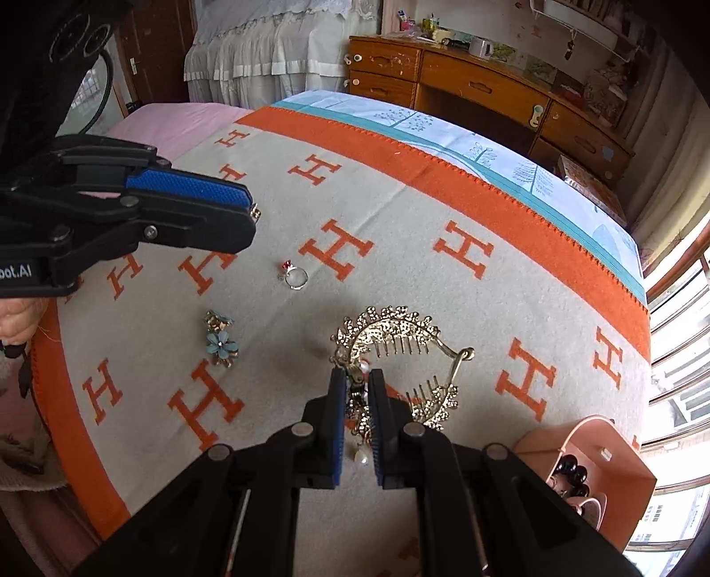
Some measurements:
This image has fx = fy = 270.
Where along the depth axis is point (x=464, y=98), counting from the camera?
Roughly 72.0 cm
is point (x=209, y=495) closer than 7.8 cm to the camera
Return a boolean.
True
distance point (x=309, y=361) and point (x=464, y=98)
Roughly 106.0 cm
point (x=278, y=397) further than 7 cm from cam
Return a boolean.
True
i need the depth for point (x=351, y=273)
Roughly 19.5 cm
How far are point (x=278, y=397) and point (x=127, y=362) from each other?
Roughly 13.6 cm
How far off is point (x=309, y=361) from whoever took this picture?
Roughly 16.3 cm
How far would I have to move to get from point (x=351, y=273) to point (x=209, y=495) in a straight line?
Roughly 16.6 cm
